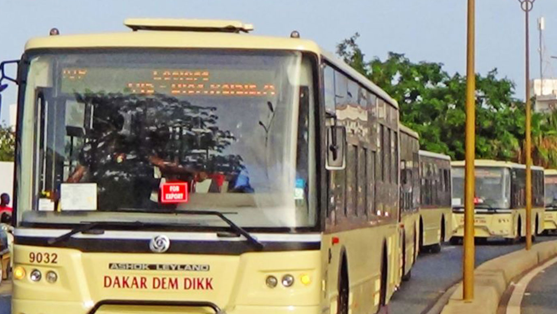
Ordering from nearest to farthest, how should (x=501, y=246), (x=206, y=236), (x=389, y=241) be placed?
(x=206, y=236) → (x=389, y=241) → (x=501, y=246)

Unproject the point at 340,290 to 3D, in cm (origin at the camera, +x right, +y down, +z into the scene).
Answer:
(55, 119, 1330)

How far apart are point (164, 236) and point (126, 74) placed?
136 cm

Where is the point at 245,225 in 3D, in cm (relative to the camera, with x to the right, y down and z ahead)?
(-25, 52, 1137)

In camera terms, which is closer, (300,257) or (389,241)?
(300,257)

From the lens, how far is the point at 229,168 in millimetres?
11573

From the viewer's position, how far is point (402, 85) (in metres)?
75.6

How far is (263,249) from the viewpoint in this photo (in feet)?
37.0

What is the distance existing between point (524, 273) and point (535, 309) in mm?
10791

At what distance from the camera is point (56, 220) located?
37.8 ft

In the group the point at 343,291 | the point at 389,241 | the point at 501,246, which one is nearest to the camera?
the point at 343,291

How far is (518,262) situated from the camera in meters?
32.5

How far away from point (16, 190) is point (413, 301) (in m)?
11.8

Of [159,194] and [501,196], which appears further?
[501,196]

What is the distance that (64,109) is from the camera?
11.8m

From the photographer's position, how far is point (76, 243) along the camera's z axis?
11410mm

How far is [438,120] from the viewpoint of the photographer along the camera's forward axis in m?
75.0

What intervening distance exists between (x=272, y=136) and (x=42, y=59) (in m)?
1.93

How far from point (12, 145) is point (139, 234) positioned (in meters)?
65.5

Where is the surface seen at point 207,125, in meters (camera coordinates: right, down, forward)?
(-0.56, -0.25, 11.69)

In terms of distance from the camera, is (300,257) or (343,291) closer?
(300,257)

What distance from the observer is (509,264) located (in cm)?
3060

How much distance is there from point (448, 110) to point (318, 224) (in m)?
64.0
